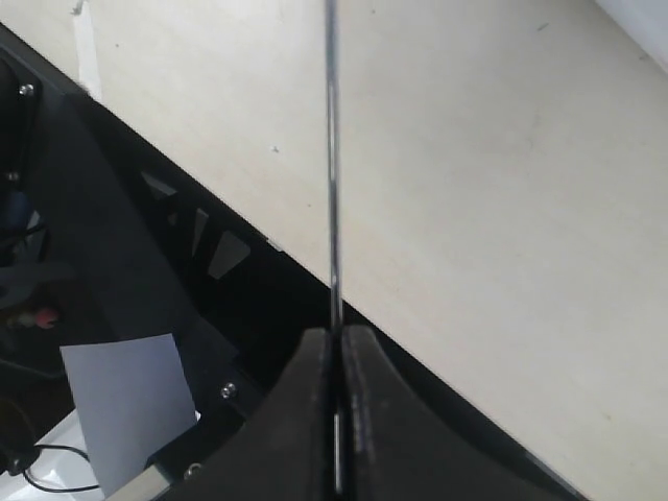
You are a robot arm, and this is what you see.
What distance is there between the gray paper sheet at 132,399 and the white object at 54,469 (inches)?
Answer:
9.0 inches
